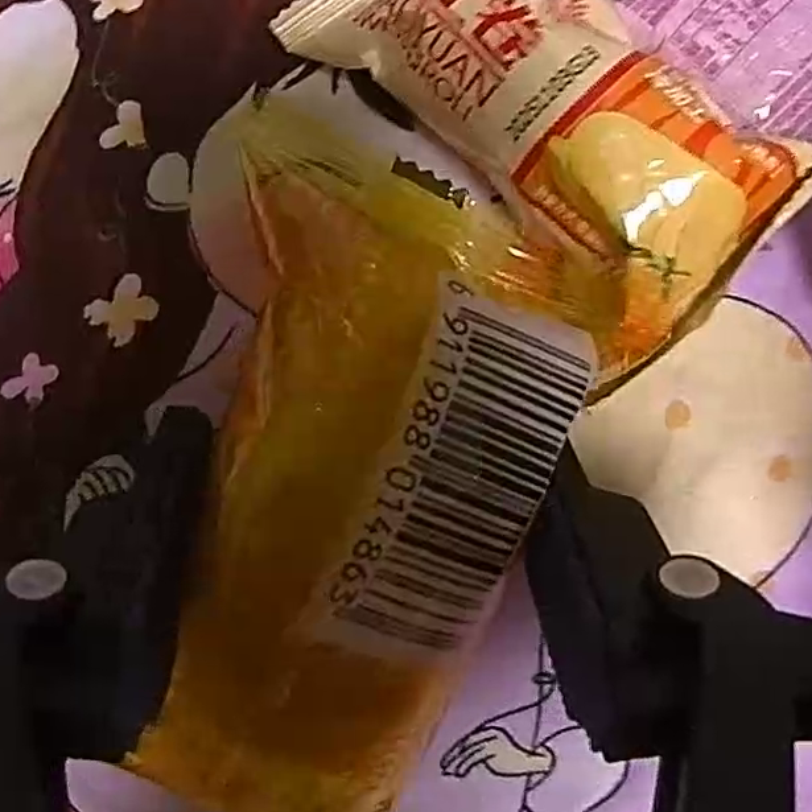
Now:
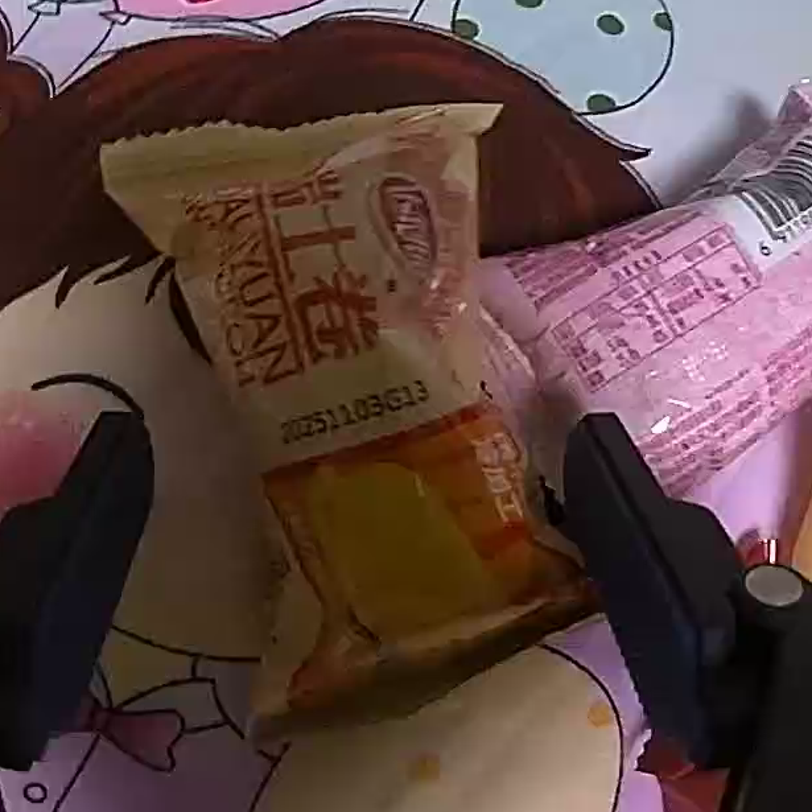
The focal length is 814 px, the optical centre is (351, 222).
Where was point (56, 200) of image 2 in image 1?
[223, 36]
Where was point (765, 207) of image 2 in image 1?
out of view
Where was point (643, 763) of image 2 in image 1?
out of view
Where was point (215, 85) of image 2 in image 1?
out of view
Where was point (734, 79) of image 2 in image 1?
out of view
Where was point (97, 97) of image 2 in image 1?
out of view
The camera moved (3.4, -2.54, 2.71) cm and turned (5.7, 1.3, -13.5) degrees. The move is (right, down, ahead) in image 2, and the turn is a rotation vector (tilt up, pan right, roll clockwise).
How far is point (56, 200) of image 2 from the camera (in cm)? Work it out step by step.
Match in image 1: (223, 36)
Lens distortion: too large to triangulate
Depth ≈ 15.2 cm
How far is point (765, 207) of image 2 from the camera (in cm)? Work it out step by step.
Match in image 1: out of view, so can't triangulate
Depth ≈ 13.4 cm
